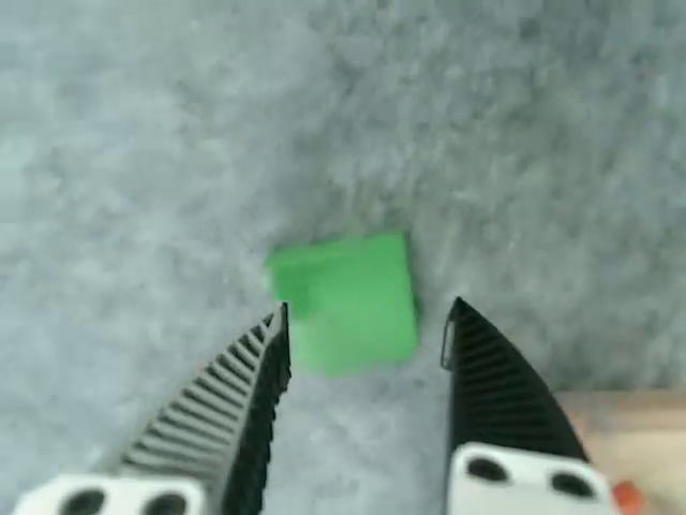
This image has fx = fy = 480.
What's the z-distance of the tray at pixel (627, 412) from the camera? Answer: Looking through the camera, the tray at pixel (627, 412) is about 146 mm away.
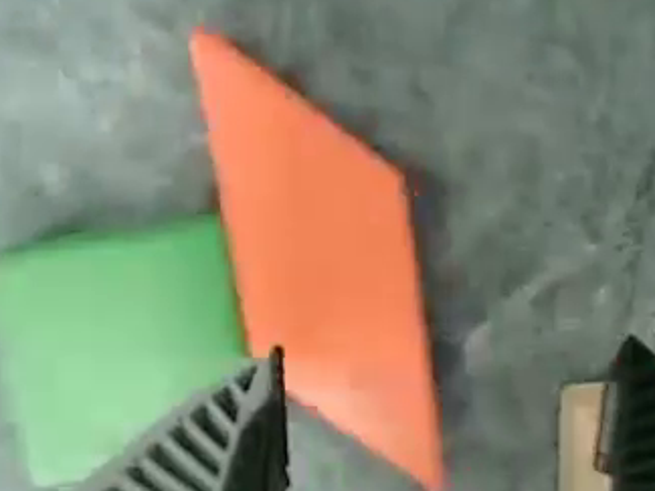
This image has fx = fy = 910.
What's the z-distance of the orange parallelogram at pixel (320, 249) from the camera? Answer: Looking through the camera, the orange parallelogram at pixel (320, 249) is about 128 mm away.
